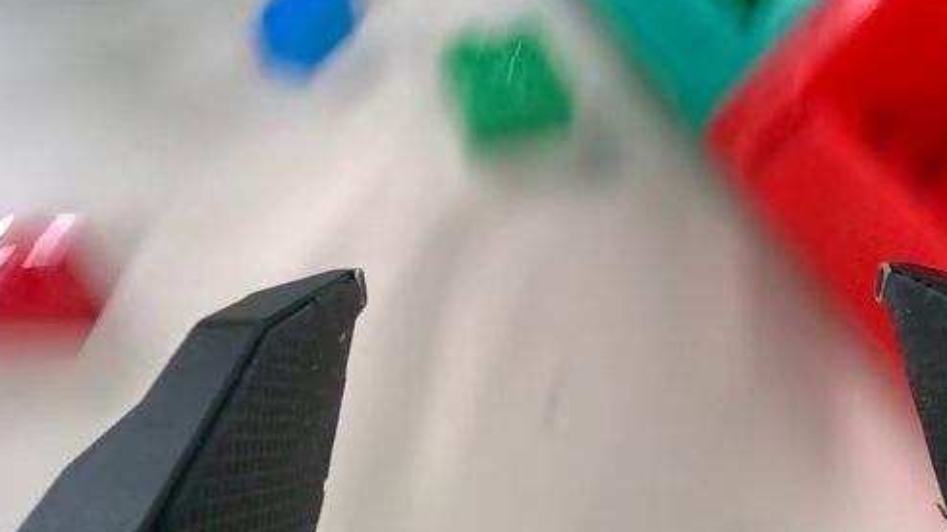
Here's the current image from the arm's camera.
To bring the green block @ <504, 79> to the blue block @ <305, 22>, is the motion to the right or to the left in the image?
left
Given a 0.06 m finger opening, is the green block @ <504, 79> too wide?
no
